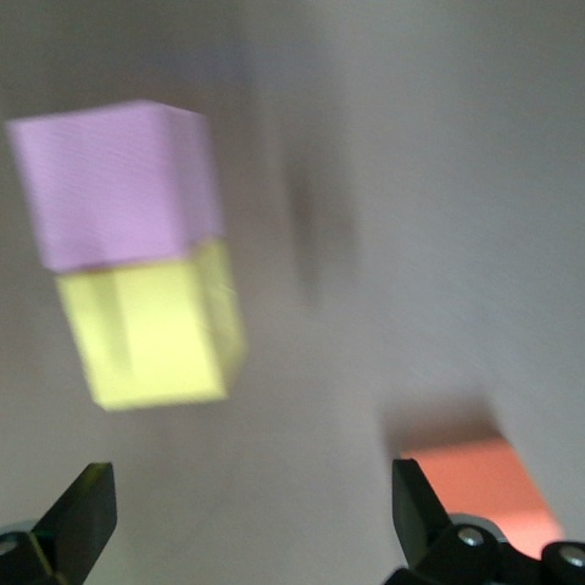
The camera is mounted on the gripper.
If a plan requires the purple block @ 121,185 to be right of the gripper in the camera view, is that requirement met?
no

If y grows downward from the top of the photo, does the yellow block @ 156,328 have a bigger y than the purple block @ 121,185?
yes

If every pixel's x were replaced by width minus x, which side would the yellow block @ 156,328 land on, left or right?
right

